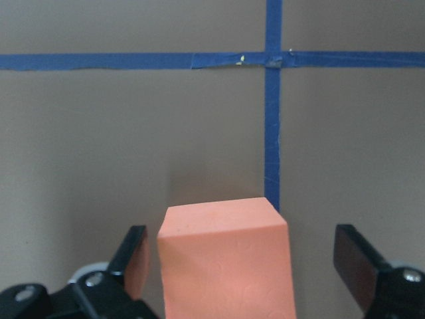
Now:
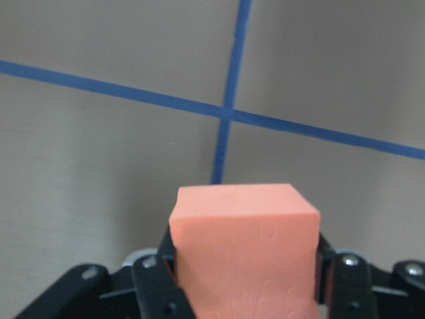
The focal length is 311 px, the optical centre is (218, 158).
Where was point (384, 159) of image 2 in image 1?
[127, 81]
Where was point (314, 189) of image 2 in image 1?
[32, 148]
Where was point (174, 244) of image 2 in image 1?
on the gripper
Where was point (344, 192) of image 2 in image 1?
[80, 143]
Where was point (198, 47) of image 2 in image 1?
out of view
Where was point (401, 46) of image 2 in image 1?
out of view
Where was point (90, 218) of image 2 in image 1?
out of view
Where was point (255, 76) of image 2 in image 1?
out of view
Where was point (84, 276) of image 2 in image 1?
on the gripper
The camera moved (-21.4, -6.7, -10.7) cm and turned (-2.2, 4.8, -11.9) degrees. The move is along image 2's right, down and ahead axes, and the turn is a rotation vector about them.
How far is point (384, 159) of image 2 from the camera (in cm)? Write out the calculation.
In image 1: (127, 81)
Lens distortion: small
Without the rotation = (127, 81) rotated by (2.2, -4.8, 11.9) degrees = (117, 45)
Disparity in x = 117 − 384 = -267 px
Pixels from centre = 117 − 218 = -101 px
Depth = (focal length × move right − pixels from centre × move ahead) ÷ disparity = (311 × (-21.4) − (-101) × (-10.7)) ÷ (-267) = (-6655.4 − 1080.7) ÷ (-267) = -7736.1 ÷ (-267) = 29.0 cm
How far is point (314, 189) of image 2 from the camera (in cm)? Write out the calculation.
In image 1: (32, 148)
Lens distortion: small
Without the rotation = (32, 148) rotated by (2.2, -4.8, 11.9) degrees = (2, 92)
Disparity in x = 2 − 314 = -312 px
Pixels from centre = 2 − 218 = -216 px
Depth = (focal length × move right − pixels from centre × move ahead) ÷ disparity = (311 × (-21.4) − (-216) × (-10.7)) ÷ (-312) = (-6655.4 − 2311.2) ÷ (-312) = -8966.6 ÷ (-312) = 28.7 cm
